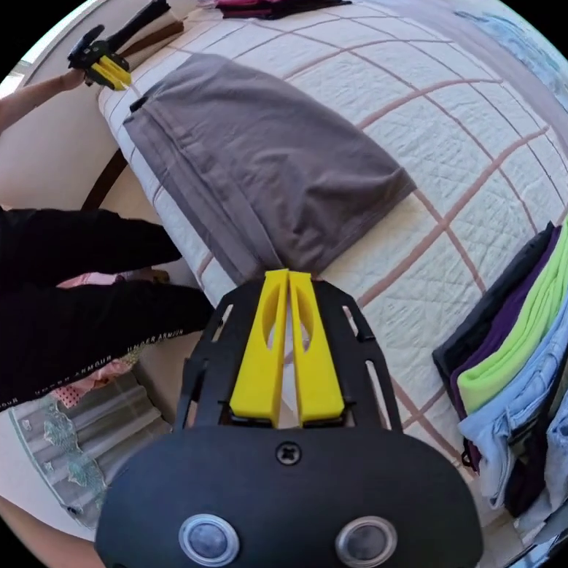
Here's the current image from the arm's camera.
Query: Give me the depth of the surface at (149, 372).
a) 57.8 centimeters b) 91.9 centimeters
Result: b
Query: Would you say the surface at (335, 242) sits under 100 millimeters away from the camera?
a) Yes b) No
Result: b
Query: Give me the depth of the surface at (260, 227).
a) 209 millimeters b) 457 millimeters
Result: a
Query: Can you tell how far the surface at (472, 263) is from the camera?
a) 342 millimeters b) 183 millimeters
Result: b
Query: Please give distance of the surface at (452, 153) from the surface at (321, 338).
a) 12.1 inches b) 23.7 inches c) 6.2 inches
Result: a
